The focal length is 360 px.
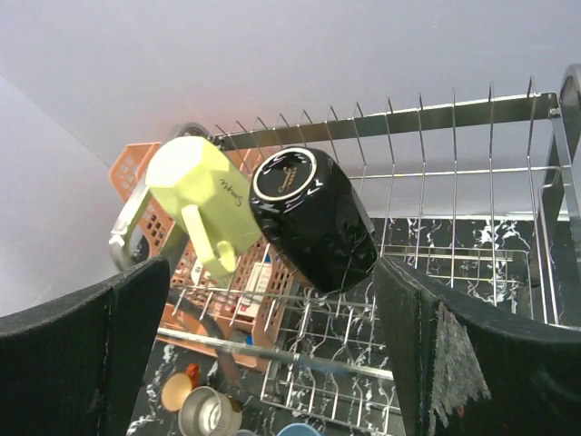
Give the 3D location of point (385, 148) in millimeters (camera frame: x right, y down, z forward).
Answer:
(160, -124, 607)

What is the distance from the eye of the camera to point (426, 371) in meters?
0.10

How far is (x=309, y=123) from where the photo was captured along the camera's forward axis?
0.40 meters

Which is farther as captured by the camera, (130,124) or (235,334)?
(130,124)

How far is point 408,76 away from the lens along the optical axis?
485mm

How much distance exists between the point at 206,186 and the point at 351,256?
0.14 meters

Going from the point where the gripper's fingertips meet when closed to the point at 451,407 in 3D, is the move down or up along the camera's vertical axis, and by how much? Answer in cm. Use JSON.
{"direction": "down", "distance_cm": 2.7}

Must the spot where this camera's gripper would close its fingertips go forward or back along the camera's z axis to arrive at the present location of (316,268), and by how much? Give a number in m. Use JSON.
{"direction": "forward", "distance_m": 0.121}

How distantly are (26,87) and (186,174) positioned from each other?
69.1 centimetres

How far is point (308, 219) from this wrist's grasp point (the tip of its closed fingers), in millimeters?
92

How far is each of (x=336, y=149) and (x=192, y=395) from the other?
19.13 inches

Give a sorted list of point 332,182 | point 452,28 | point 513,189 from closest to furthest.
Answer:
point 332,182 → point 452,28 → point 513,189

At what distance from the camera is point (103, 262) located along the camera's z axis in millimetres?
929

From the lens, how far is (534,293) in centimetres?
54.7

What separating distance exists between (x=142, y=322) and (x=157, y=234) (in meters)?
0.73

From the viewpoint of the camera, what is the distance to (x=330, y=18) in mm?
449

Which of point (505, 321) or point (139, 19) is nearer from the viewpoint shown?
point (505, 321)

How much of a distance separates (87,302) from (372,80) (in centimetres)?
50.1

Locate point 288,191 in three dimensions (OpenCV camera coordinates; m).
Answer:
(-0.002, -0.020, 0.236)

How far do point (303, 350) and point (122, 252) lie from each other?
0.41 m

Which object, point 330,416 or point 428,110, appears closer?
point 428,110

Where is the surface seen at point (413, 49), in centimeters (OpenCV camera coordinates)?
(15.6, -21.9, 45.2)

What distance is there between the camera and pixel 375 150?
617mm

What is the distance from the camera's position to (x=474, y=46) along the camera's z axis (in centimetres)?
42.7

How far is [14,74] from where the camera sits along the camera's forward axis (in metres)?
0.72

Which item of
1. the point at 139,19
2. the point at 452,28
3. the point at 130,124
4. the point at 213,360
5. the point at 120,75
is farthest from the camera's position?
the point at 130,124

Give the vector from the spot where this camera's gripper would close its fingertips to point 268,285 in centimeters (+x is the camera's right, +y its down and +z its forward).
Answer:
(-3.3, 9.9, 49.3)
